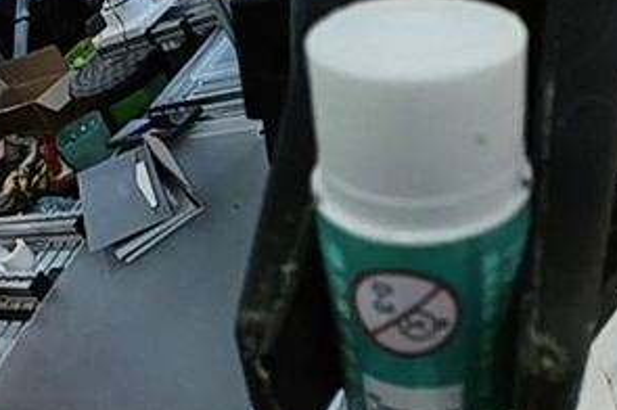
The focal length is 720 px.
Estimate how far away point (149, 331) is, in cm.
67.3
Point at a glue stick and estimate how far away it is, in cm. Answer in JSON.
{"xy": [419, 78], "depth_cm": 5.1}
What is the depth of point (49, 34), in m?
3.347
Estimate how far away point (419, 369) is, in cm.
6.3
